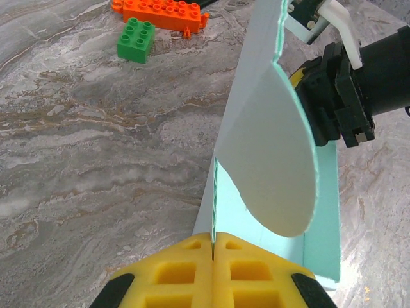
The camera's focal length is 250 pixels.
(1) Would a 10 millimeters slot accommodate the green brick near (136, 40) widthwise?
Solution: nope
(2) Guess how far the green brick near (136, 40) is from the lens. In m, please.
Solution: 0.273
